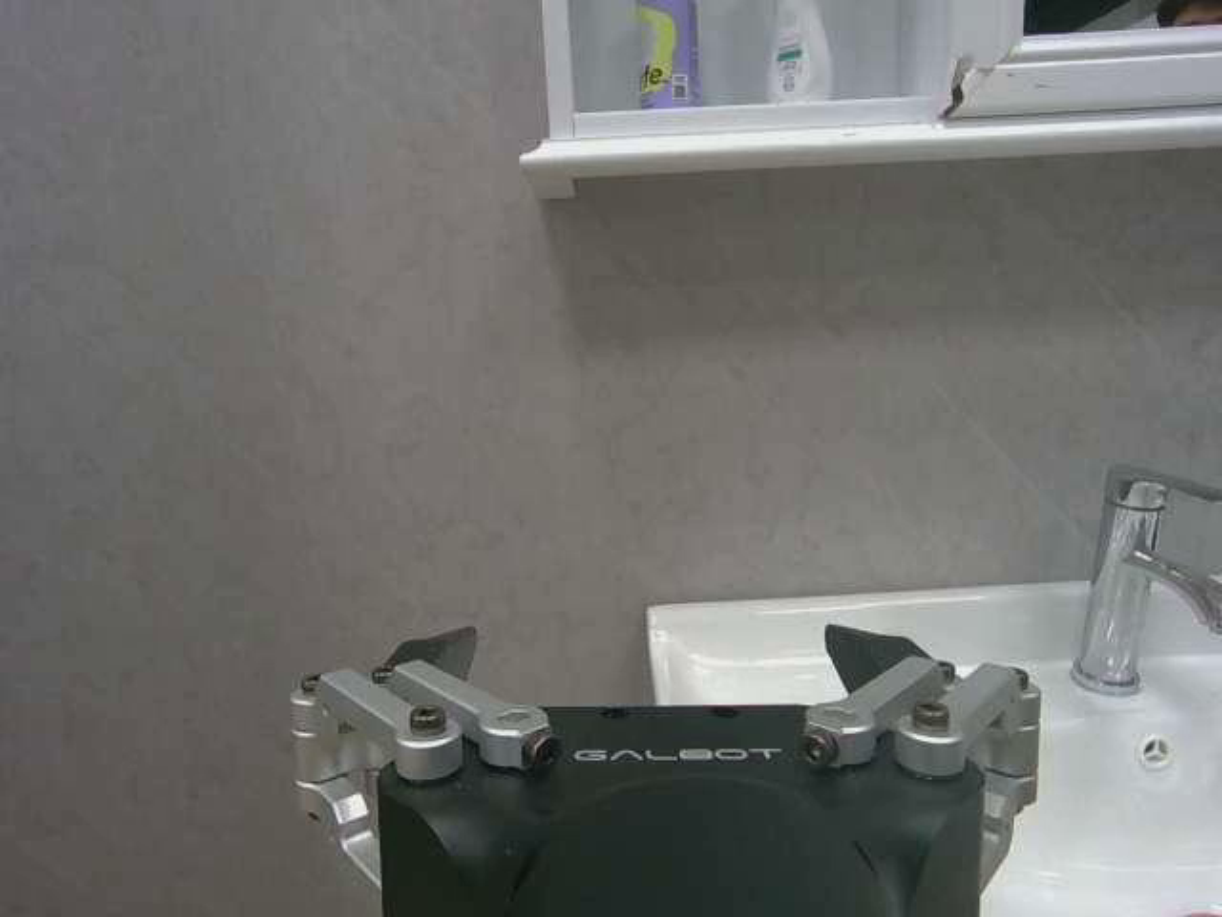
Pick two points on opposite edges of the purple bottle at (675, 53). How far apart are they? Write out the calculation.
Actual span ≈ 4.0 cm
Edge pixels: (642, 55), (697, 52)
Apparent span = √((697 − 642)² + (55 − 52)²) = 55 px
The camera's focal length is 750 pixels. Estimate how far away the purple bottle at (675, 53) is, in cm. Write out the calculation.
Distance from the camera = focal length × actual span ÷ apparent span = 750 × 4.0 ÷ 55 = 54.5 cm
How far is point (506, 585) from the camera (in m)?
0.702
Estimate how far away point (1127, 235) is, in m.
0.638
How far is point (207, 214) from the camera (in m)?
0.633
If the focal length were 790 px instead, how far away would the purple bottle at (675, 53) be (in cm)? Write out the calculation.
Distance from the camera = focal length × actual span ÷ apparent span = 790 × 4.0 ÷ 55 = 57.5 cm
